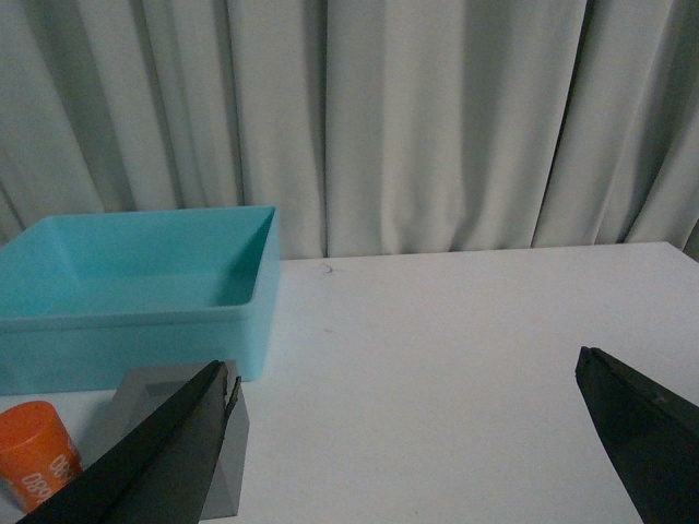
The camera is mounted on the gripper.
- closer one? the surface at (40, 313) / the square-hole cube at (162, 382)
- the square-hole cube at (162, 382)
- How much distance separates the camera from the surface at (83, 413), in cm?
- roughly 43 centimeters
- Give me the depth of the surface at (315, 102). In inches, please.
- roughly 22 inches
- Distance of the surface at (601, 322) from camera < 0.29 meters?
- no
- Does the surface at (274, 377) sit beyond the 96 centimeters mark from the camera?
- no
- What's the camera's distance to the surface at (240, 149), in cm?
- roughly 58 centimeters
